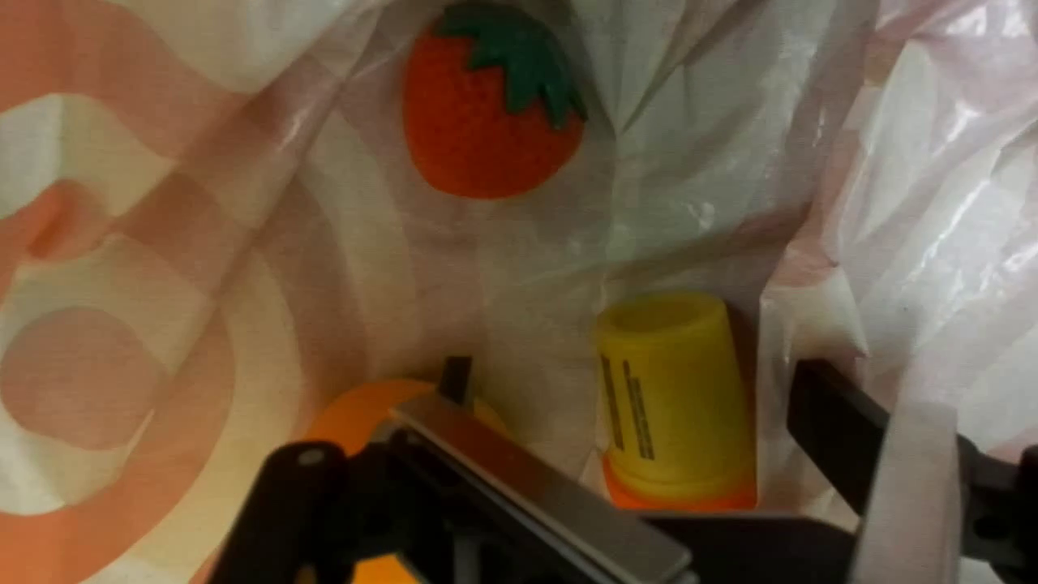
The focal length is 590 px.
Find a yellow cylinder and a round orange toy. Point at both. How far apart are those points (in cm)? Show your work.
Yellow cylinder: at (679, 457), depth ≈ 16.6 cm
Round orange toy: at (495, 114), depth ≈ 14.8 cm
Gap in the image plane ≈ 10.3 cm
Depth gap = 16.6 - 14.8 = 1.8 cm
Straight-line distance = √(gap in the image plane² + depth gap²) = √(10.3² + 1.8²) = 10.5 cm
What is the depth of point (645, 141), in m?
0.169
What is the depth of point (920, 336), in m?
0.175
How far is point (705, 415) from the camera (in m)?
0.164
